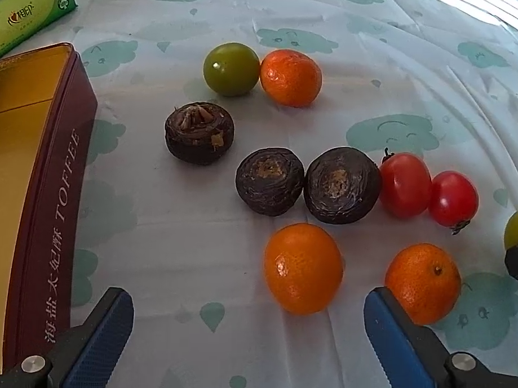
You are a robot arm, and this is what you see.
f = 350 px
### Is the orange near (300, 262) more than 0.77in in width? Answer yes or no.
yes

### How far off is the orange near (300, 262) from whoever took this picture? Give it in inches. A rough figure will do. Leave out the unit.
5

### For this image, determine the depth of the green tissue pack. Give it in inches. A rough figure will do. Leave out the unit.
10

